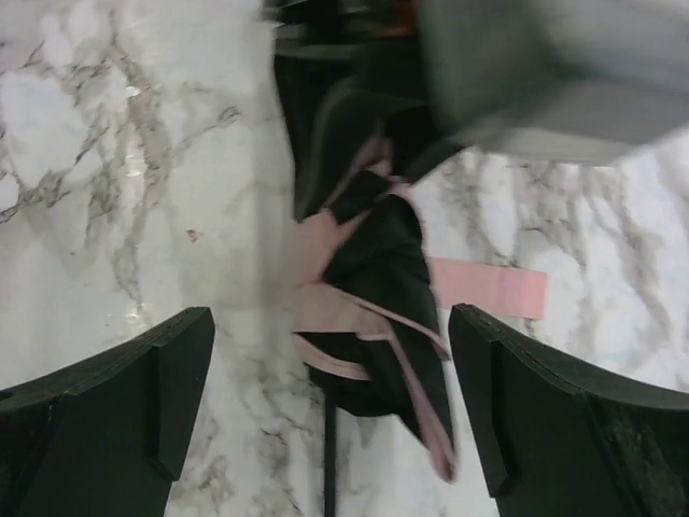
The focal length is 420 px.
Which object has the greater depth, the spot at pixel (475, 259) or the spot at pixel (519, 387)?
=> the spot at pixel (475, 259)
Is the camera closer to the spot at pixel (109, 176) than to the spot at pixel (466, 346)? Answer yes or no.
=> no
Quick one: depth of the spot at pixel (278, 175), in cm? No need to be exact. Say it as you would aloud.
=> twenty-four centimetres
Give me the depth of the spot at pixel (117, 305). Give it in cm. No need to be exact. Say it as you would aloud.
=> twenty-two centimetres
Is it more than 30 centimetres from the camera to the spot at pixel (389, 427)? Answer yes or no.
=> no
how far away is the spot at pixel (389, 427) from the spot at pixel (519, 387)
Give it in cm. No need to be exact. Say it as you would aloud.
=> seventeen centimetres
